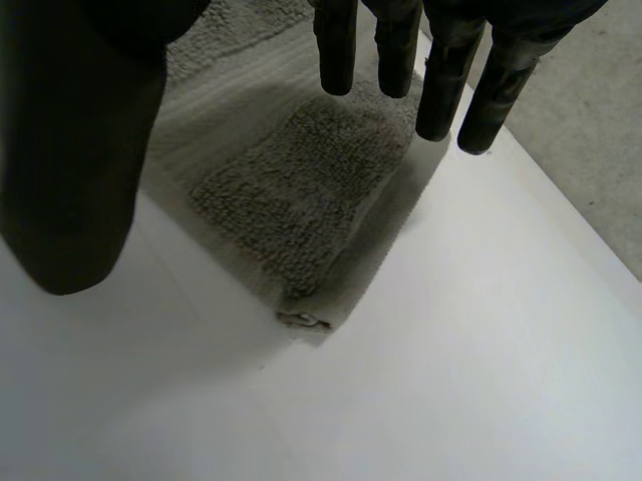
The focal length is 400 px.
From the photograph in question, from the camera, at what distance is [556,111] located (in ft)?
1.649

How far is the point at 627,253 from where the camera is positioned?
1.655 feet

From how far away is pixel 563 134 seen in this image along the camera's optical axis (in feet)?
1.659

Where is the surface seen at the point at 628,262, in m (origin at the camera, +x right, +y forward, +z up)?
(0.402, 0.506, -0.032)

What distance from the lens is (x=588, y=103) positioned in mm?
482

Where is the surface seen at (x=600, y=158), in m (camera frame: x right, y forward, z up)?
(0.355, 0.491, 0.099)

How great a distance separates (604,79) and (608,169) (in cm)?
10.9

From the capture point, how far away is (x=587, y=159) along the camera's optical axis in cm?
49.9

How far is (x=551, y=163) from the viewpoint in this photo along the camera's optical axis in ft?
1.717

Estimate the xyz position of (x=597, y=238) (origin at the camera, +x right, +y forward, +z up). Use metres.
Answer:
(0.357, 0.499, -0.002)

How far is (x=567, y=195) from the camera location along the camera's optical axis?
20.59 inches

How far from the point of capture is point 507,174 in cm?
41.9

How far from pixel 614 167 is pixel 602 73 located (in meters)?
0.114

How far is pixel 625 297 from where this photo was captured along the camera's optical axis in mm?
420
